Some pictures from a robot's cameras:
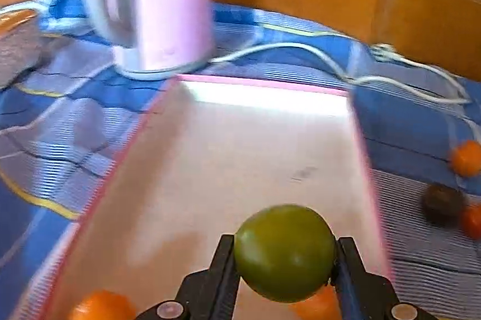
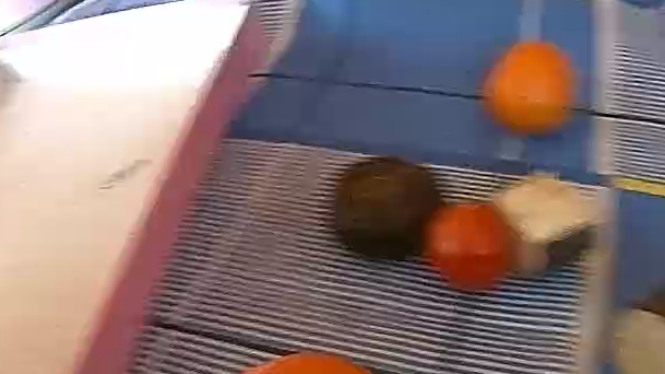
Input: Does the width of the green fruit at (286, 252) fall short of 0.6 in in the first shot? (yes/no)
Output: No.
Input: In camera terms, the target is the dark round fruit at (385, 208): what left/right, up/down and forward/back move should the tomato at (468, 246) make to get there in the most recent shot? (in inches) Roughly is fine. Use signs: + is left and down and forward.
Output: [1, -1, 1]
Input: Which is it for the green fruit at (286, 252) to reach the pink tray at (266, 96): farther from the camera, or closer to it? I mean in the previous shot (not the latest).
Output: farther
